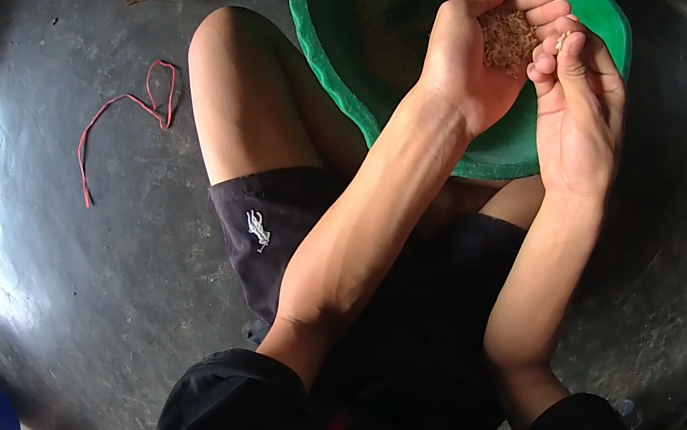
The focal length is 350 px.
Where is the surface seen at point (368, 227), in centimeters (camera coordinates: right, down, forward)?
(1.9, 1.0, 26.7)

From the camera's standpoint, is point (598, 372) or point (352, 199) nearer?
point (352, 199)

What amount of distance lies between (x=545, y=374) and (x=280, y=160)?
361mm

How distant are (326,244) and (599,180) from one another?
213mm

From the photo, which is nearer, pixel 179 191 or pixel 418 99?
pixel 418 99

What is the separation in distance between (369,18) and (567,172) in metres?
0.390

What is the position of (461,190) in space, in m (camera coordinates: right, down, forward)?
(0.165, -0.034, 0.472)

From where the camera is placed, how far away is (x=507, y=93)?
9.09 inches

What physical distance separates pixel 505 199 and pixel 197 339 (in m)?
0.602

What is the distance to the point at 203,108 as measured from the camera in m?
0.354

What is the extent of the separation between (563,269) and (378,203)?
166mm

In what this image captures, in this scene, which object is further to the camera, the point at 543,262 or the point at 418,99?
the point at 543,262

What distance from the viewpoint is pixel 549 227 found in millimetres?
243

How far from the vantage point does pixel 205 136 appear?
1.201 feet

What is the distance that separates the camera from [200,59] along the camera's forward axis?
34.6 cm

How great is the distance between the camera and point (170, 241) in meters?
0.567

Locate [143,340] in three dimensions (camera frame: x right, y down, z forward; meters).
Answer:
(-0.424, 0.258, 0.613)

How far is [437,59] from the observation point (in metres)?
0.209

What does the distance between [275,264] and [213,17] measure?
286 millimetres

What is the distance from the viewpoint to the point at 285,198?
1.206 ft

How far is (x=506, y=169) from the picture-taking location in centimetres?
36.5

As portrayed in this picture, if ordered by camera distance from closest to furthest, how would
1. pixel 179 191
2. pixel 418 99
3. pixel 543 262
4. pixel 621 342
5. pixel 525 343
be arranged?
pixel 418 99
pixel 543 262
pixel 525 343
pixel 179 191
pixel 621 342

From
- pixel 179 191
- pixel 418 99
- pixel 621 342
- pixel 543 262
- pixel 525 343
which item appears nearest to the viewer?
pixel 418 99
